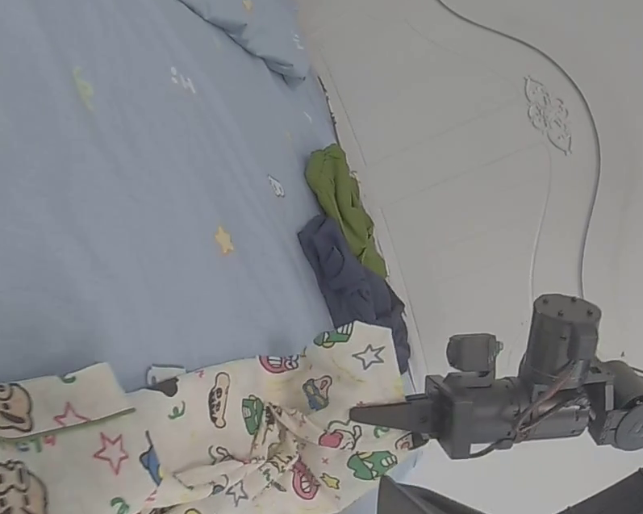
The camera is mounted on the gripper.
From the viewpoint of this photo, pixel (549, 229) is 1016 millimetres away.
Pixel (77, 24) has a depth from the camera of 365 millimetres.
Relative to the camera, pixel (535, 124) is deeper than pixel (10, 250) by 835 millimetres.
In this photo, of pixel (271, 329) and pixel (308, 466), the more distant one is pixel (271, 329).
